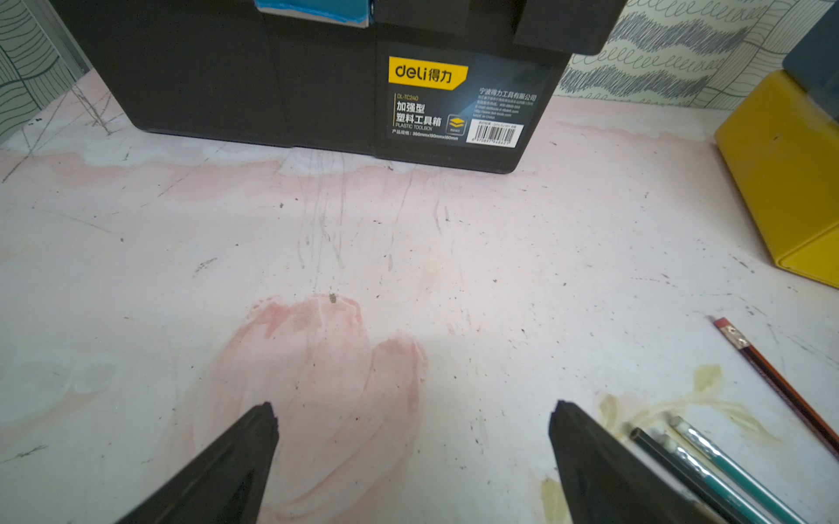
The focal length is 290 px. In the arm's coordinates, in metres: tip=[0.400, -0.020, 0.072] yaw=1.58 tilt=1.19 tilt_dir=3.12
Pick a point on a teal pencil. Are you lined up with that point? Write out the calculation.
Teal pencil: at (756, 486)
Where the gripper would land if it went straight down: (403, 455)
Offset right in the picture ~ 0.171 m
Offset up in the picture ~ -0.010 m
Picture right, in the arm's axes = (cos(yaw), sin(yaw)) = (cos(1.58), sin(1.58)) = (-0.009, 1.000)
Picture up, in the arm's axes = (-sin(yaw), cos(yaw)) = (-1.000, -0.009)
Move = offset right * picture right + offset up * picture up = 0.171 * (-0.009, 1.000) + (-0.010) * (-1.000, -0.009) = (0.008, 0.171) m
Goal = tip + move = (0.400, -0.020) + (0.008, 0.171) = (0.408, 0.151) m
Distance to move = sqrt(0.008**2 + 0.171**2) = 0.171 m
Lined up (within 0.02 m)? 0.171 >= 0.02, so no
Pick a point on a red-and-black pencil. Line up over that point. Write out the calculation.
Red-and-black pencil: at (753, 359)
Where the gripper would land if it went straight down: (403, 455)
Offset right in the picture ~ 0.220 m
Offset up in the picture ~ 0.052 m
Picture right, in the arm's axes = (cos(yaw), sin(yaw)) = (cos(1.58), sin(1.58)) = (-0.009, 1.000)
Picture up, in the arm's axes = (-sin(yaw), cos(yaw)) = (-1.000, -0.009)
Move = offset right * picture right + offset up * picture up = 0.220 * (-0.009, 1.000) + 0.052 * (-1.000, -0.009) = (-0.054, 0.220) m
Goal = tip + move = (0.400, -0.020) + (-0.054, 0.220) = (0.346, 0.200) m
Distance to move = sqrt((-0.054)**2 + 0.220**2) = 0.227 m
Lined up before moving (within 0.02 m)? 0.227 >= 0.02, so no
